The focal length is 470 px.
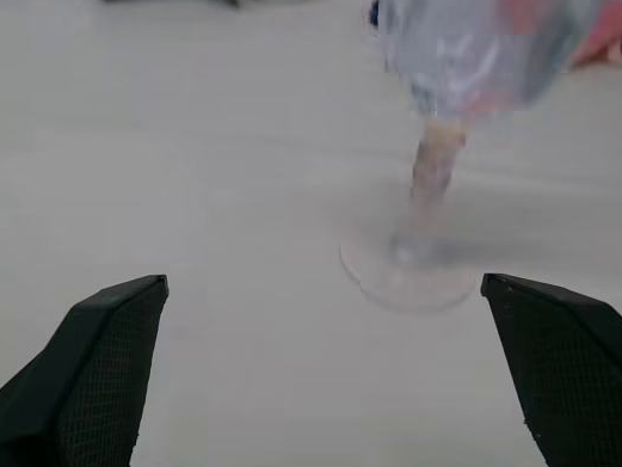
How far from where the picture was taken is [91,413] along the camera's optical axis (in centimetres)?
6.2

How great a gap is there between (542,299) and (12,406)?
8.4cm

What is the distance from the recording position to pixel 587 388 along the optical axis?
0.072 meters

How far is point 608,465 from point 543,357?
19 millimetres

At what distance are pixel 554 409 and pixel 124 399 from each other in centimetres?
7.1

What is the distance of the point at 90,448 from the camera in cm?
6.2

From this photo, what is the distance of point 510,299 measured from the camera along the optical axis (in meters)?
0.096

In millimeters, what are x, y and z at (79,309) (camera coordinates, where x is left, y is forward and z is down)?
(37, 72, 12)

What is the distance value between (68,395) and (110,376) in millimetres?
11

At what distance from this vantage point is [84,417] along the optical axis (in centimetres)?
6.1

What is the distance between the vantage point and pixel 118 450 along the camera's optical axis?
71mm

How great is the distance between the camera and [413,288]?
226 mm

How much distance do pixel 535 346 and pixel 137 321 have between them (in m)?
0.072

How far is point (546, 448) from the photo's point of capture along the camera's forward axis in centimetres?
8.2

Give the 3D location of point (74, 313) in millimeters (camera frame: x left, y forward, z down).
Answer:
(37, 72, 13)

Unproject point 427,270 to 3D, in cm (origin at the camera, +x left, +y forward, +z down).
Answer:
(-5.8, 23.8, 1.8)

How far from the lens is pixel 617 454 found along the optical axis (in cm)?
6.6

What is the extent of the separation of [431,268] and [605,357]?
0.171m
